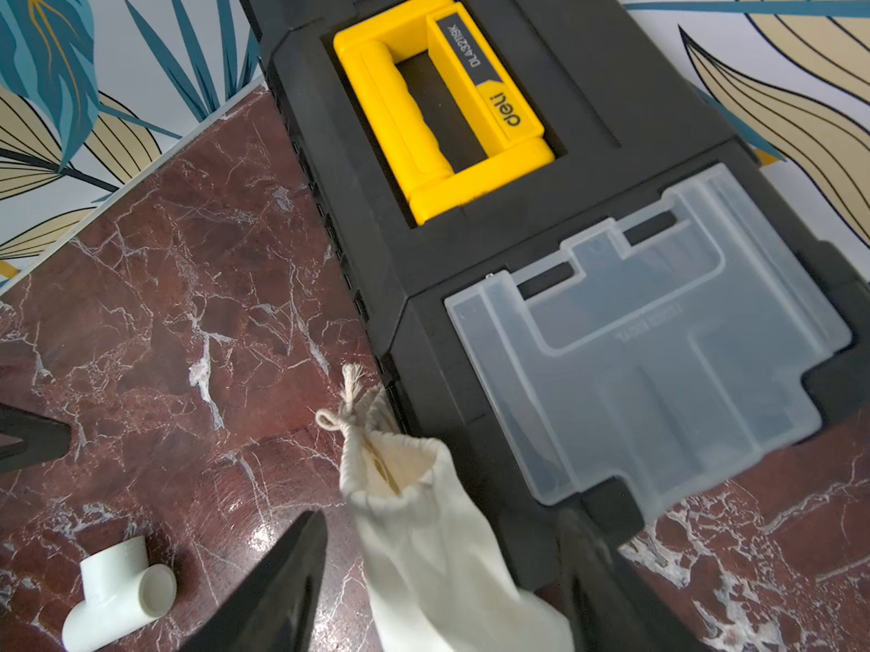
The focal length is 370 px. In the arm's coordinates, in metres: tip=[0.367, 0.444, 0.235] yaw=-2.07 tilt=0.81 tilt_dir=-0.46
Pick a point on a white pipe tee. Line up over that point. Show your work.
White pipe tee: at (118, 593)
Going straight down, the gripper lands at: (452, 483)
Offset right in the image: about -0.244 m
Offset up in the image: about -0.071 m
Image right, in the arm's axes = (cos(yaw), sin(yaw)) = (cos(-2.07), sin(-2.07)) = (-0.479, -0.878)
Image up, in the arm's axes = (-sin(yaw), cos(yaw)) = (0.878, -0.479)
Move = offset right * image right + offset up * image up = -0.244 * (-0.479, -0.878) + (-0.071) * (0.878, -0.479) = (0.055, 0.248) m
New position = tip + move = (0.367, 0.444) + (0.055, 0.248) = (0.422, 0.692) m
Length of the move = sqrt(0.055^2 + 0.248^2) = 0.254 m
Lined up already (within 0.02 m)? 0.254 >= 0.02, so no
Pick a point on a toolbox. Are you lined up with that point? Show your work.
Toolbox: at (603, 169)
Going straight down, the gripper lands at: (452, 483)
Offset right in the image: about 0.069 m
Offset up in the image: about 0.128 m
Image right, in the arm's axes = (cos(yaw), sin(yaw)) = (cos(-2.07), sin(-2.07)) = (-0.479, -0.878)
Image up, in the arm's axes = (-sin(yaw), cos(yaw)) = (0.878, -0.479)
Move = offset right * image right + offset up * image up = 0.069 * (-0.479, -0.878) + 0.128 * (0.878, -0.479) = (0.079, -0.122) m
New position = tip + move = (0.367, 0.444) + (0.079, -0.122) = (0.446, 0.322) m
Length of the move = sqrt(0.079^2 + (-0.122)^2) = 0.145 m
Lined up (within 0.02 m)? 0.145 >= 0.02, so no
